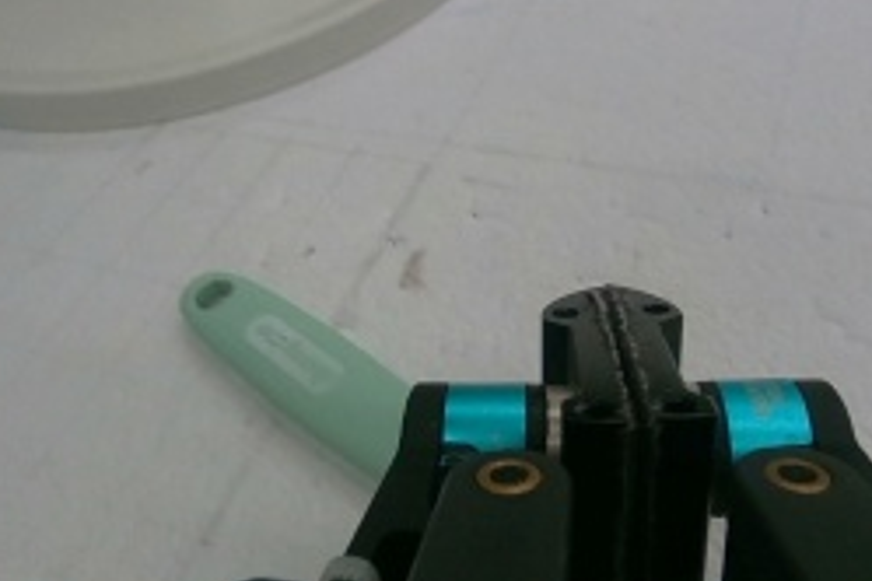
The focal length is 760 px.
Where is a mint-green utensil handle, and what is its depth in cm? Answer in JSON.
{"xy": [292, 365], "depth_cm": 14.2}
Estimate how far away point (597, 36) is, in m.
0.206
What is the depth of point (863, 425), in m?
0.128
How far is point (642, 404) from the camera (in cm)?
7.9
